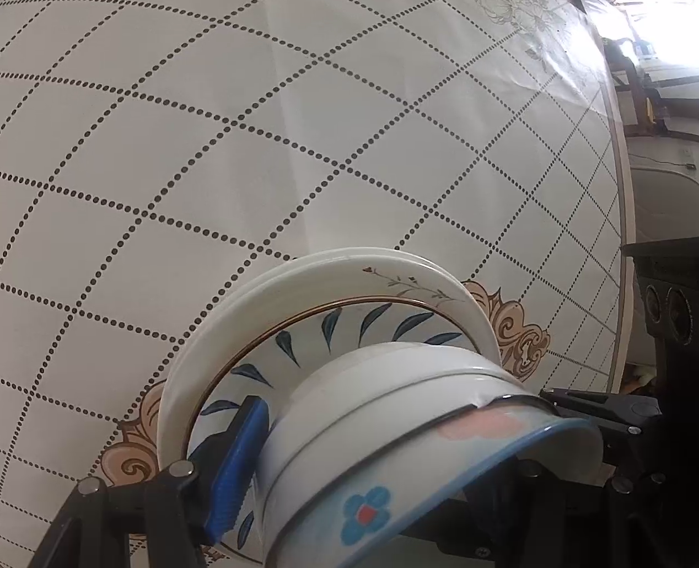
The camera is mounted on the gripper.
### How far off is the white tablecloth @ x=241, y=130 from whoever took this picture? Use cm. No need to be exact.
15

### Let me know the depth of pixel x=437, y=277. Use cm. No need to be exact.
16

### How far is the top bowl @ x=406, y=494 from me, looking through this camera? Use cm. No need to be exact.
6

### Kindly provide the distance between the white tablecloth @ x=241, y=130 and pixel x=521, y=523. Use cm. No need to be exact.
19

### Camera-to-pixel x=328, y=501 range? Use cm. No need to be exact.
7

### depth from camera for pixel x=266, y=226
Use cm. No need to be exact.
17

### Depth to pixel x=545, y=321, please. Use cm. No need to be exact.
28

